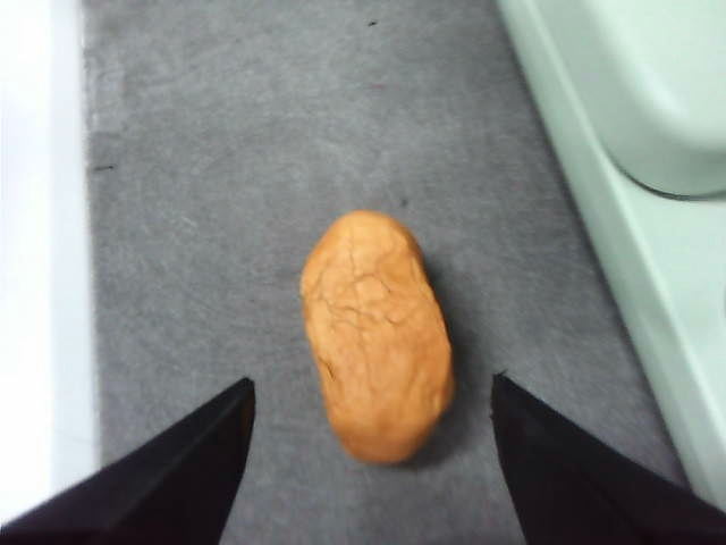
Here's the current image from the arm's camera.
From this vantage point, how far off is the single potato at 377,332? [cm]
Depth: 17.4 cm.
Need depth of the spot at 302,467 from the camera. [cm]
Maybe 20.1 cm.
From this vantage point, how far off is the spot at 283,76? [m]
The spot at 283,76 sits about 0.271 m away.
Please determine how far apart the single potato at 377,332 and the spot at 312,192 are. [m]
Estimated: 0.098 m.
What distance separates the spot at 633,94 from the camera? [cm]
16.8 cm.
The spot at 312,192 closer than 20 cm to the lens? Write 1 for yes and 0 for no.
0
